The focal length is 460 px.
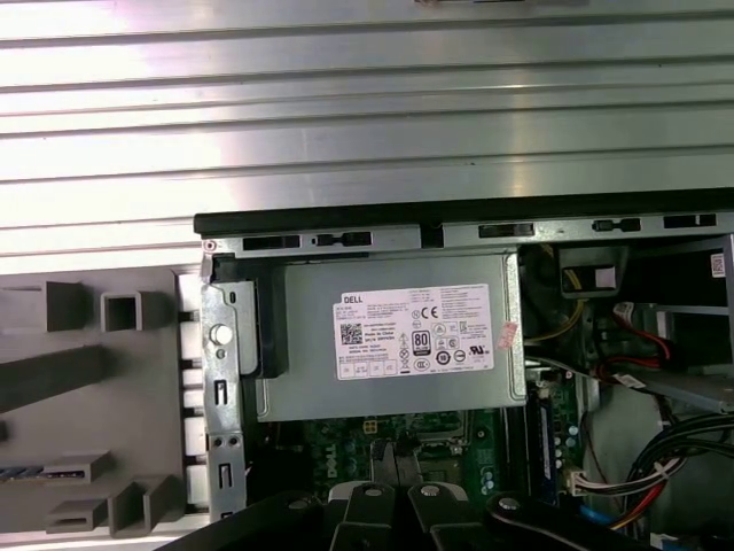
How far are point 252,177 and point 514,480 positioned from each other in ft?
1.07

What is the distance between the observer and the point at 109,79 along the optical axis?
386 millimetres

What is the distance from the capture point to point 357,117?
0.39 m

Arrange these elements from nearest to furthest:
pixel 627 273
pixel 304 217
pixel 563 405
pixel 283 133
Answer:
pixel 304 217, pixel 627 273, pixel 563 405, pixel 283 133

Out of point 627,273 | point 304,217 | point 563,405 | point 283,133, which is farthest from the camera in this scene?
point 283,133

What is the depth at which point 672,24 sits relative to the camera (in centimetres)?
39.4

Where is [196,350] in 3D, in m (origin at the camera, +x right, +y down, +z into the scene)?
(-0.141, 0.057, 0.379)

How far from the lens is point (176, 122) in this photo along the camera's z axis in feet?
1.27

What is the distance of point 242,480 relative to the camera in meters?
0.21

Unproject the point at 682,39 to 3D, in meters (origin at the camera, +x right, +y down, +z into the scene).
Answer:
(0.278, -0.212, 0.393)

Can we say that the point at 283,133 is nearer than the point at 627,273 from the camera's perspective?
No

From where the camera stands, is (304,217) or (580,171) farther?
(580,171)

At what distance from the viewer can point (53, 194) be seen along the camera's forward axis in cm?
38.2

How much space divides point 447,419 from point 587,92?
30.5 cm

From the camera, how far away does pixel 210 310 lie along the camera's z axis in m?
0.21

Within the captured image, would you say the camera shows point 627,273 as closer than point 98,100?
Yes

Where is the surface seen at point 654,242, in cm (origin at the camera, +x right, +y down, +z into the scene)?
(18.5, -2.5, 28.8)

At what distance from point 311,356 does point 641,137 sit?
1.167 feet

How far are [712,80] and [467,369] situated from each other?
375mm

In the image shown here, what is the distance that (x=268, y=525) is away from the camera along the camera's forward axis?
0.09 m

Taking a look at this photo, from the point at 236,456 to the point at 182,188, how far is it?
256mm

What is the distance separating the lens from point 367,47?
0.39 metres

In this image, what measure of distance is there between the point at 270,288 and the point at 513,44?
0.33m
